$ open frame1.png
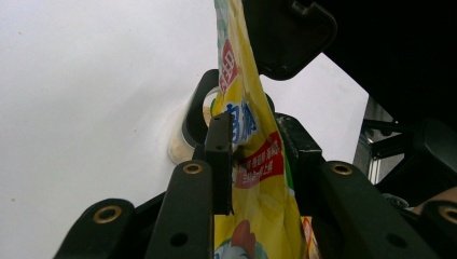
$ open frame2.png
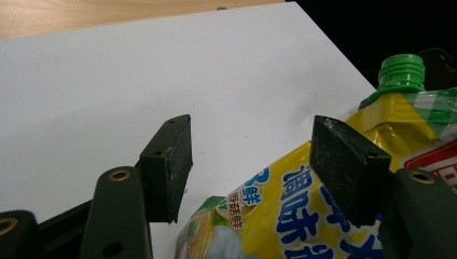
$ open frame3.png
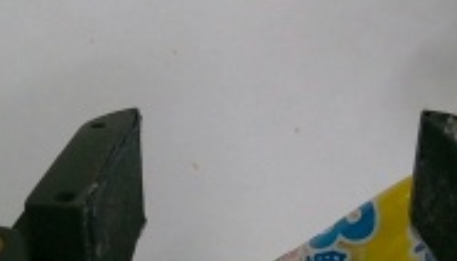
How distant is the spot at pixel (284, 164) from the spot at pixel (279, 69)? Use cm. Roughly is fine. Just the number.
5

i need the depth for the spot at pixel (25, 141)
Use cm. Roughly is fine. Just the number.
20

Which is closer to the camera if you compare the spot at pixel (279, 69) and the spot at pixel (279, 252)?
spot at pixel (279, 252)

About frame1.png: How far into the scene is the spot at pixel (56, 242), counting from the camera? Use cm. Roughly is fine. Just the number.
18

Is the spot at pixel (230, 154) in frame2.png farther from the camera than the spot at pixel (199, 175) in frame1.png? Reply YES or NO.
YES

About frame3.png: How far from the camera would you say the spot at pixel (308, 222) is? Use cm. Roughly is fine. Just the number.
24

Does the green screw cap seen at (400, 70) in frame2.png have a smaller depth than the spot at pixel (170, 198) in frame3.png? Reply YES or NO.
YES

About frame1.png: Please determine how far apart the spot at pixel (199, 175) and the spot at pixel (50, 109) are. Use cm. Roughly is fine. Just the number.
21

